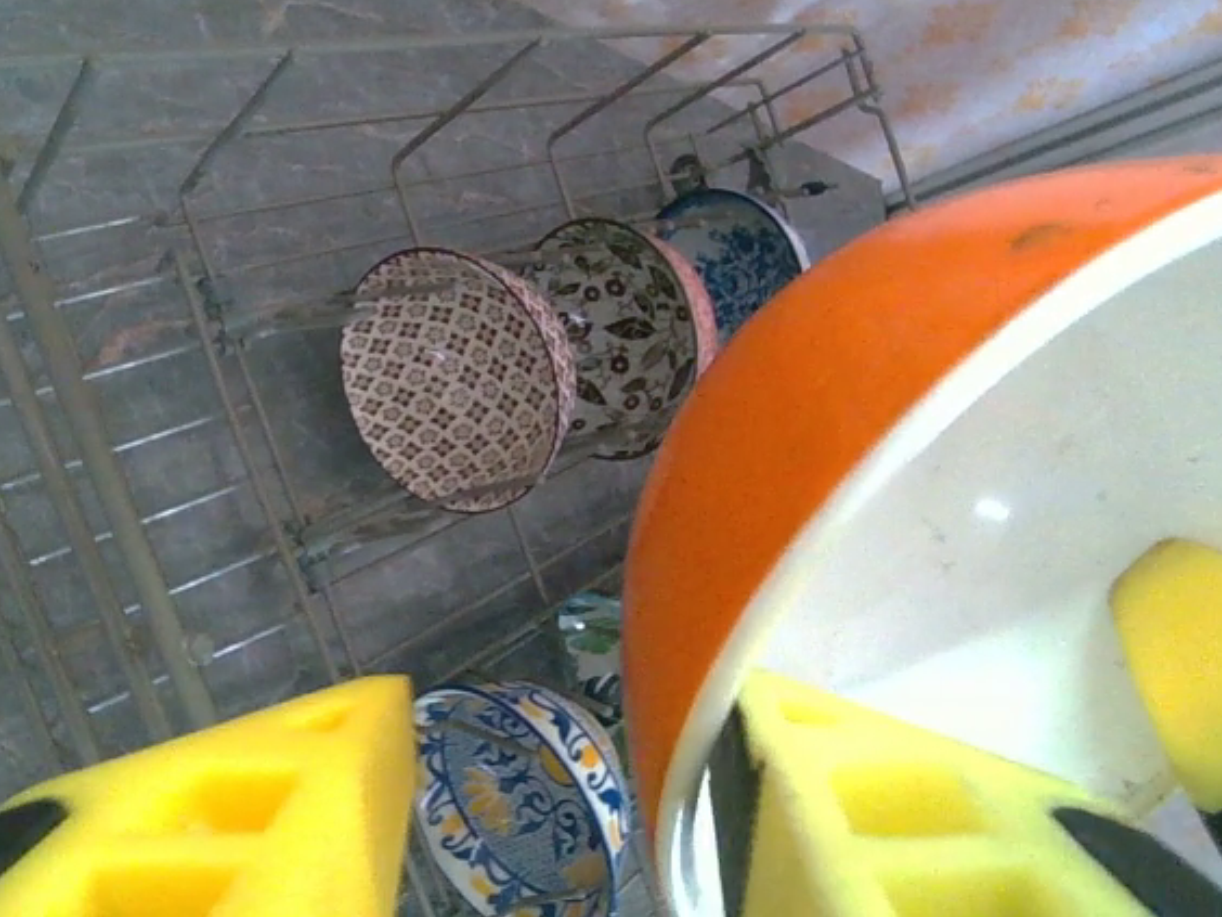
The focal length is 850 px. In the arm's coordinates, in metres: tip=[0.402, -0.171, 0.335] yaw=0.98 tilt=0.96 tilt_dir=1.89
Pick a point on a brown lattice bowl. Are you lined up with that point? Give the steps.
Brown lattice bowl: at (456, 378)
Going straight down, the gripper lands at: (559, 716)
Error right in the image ≈ 0.160 m (as if seen from straight overhead; perspective puts the point's pixel left of the landing spot)
Error up in the image ≈ 0.128 m
Image right, in the arm's axes = (cos(yaw), sin(yaw)) = (cos(0.98), sin(0.98)) = (0.557, 0.830)
Image up, in the arm's axes = (-sin(yaw), cos(yaw)) = (-0.830, 0.557)
Move = error right * image right + error up * image up = 0.160 * (0.557, 0.830) + 0.128 * (-0.830, 0.557) = (-0.017, 0.204) m
Target = tip + move = (0.402, -0.171) + (-0.017, 0.204) = (0.385, 0.033) m
Distance to move = sqrt((-0.017)^2 + 0.204^2) = 0.205 m
Lined up (within 0.02 m)? 0.205 >= 0.02, so no
